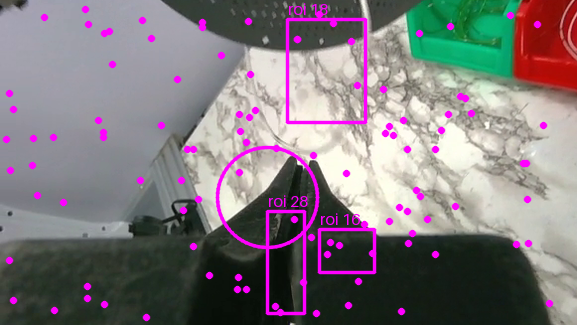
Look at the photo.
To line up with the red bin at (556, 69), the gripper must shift right.
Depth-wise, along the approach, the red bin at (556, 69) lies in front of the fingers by 0.17 m.
